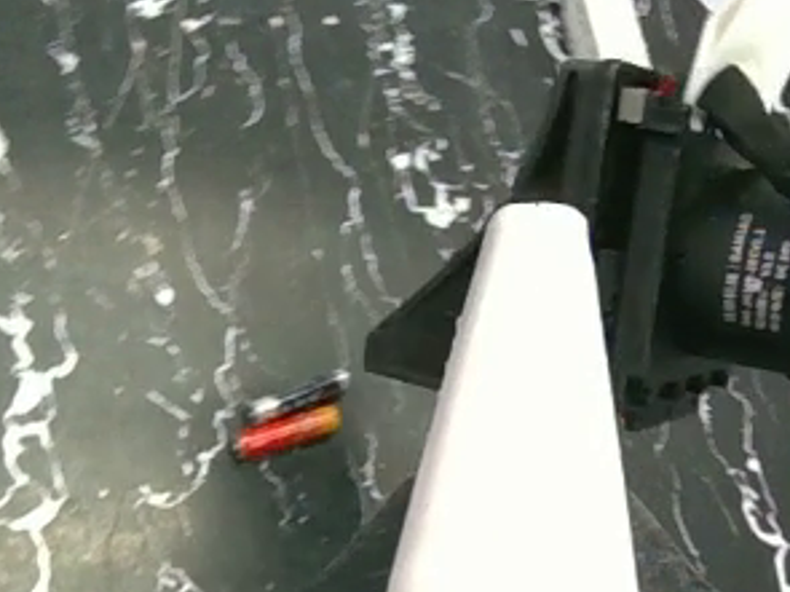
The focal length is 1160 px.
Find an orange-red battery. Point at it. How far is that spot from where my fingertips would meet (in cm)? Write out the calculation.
Where the fingertips would meet: pixel (517, 503), depth ~ 14.9 cm
Orange-red battery: pixel (277, 435), depth ~ 45.1 cm
Ahead = object depth - fingertip depth = 45.1 - 14.9 = 30.2 cm
Right of the fingertips ~ -9.8 cm
Down from the fingertips ~ 1.0 cm
Distance = sqrt(ahead**2 + right**2 + down**2) = sqrt(30.2**2 + (-9.8)**2 + 1.0**2) = 31.8 cm
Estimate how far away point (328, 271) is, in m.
0.494
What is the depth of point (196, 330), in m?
0.456
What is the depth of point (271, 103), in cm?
50.5
